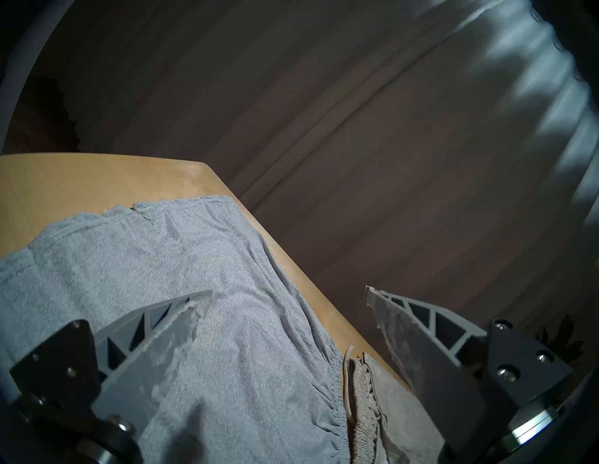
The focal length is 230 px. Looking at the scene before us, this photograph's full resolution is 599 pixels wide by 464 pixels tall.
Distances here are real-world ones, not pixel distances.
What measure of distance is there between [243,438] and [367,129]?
1078 mm

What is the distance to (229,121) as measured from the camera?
1.035 metres

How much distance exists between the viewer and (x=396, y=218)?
3.351ft

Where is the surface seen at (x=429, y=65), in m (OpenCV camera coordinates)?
(0.600, -0.739, 0.874)

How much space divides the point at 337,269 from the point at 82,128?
1758mm

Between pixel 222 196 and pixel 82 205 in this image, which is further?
pixel 222 196

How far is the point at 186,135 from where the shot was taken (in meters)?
1.079

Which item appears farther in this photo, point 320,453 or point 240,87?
point 240,87

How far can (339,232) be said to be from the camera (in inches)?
42.24

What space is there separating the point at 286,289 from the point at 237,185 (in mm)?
780

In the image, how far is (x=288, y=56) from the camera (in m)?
0.941

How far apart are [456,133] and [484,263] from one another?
0.627 metres

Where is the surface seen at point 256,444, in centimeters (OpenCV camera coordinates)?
(-3.6, 19.9, 18.0)

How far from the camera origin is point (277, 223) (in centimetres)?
110.7

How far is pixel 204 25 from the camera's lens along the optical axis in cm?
95.2

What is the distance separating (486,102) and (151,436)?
1435 mm

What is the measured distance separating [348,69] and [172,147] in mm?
922

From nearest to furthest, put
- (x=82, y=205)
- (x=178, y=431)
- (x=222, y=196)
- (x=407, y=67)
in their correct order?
(x=178, y=431) < (x=82, y=205) < (x=222, y=196) < (x=407, y=67)

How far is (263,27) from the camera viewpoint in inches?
36.42

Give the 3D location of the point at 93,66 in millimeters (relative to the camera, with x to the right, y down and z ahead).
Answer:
(-1273, -1035, 1068)

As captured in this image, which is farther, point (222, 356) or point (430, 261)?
point (430, 261)

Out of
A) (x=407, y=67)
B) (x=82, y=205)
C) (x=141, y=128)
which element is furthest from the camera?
(x=141, y=128)

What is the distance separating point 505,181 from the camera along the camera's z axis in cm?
91.0
